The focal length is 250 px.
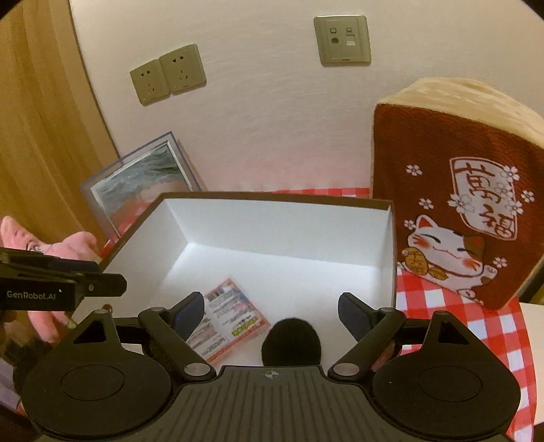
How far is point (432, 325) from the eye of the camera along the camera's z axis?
7.1 centimetres

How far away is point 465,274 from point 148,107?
25.00 inches

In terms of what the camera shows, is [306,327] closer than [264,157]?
Yes

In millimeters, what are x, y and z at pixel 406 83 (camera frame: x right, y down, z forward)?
(226, -255, 326)

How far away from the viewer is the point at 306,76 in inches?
14.40

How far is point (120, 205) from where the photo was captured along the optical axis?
1.425 feet

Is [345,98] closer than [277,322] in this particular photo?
No

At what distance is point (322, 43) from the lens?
12.52 inches

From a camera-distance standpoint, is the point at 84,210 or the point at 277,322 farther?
the point at 84,210

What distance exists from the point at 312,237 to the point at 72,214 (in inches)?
19.61

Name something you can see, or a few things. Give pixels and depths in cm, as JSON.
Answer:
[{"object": "black fuzzy ball", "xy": [291, 343], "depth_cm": 27.3}]

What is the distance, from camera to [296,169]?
0.49 meters

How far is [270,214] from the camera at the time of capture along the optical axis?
1.089 ft

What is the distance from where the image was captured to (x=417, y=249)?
28.3 cm

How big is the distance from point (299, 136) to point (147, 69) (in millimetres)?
344

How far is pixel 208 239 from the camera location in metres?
0.42

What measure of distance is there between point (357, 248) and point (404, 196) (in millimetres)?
95

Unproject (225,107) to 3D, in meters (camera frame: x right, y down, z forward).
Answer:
(-0.087, -0.242, 0.435)
